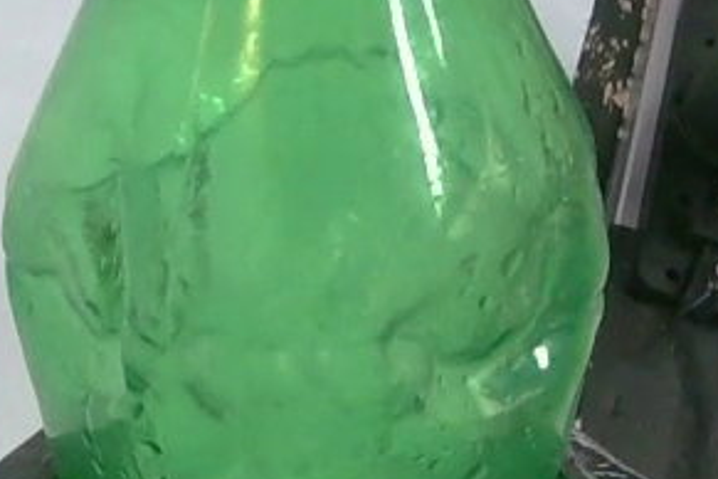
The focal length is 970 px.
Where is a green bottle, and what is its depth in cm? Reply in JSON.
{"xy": [304, 211], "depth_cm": 8.3}
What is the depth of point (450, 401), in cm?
9.3
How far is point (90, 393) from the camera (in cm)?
9.8
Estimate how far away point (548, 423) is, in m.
0.106
